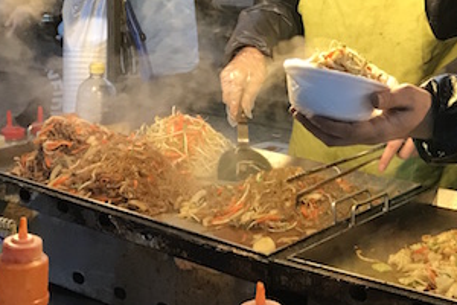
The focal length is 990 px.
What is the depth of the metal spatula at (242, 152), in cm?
319.3
